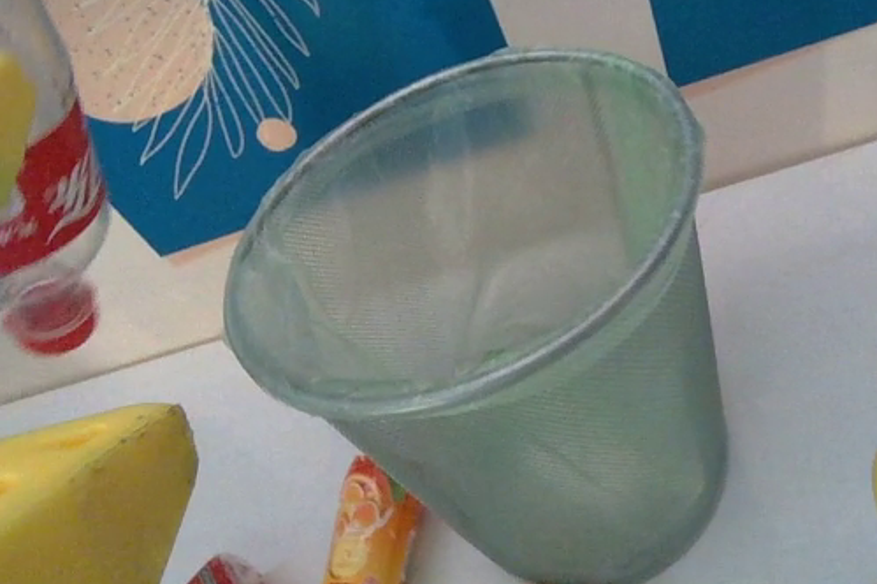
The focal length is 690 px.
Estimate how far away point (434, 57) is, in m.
0.593
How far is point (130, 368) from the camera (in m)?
0.800
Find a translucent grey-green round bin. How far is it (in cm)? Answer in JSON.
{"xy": [466, 282], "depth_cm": 53.4}
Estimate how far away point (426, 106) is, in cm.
46.6
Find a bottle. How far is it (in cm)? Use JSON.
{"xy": [28, 257], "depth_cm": 20.9}
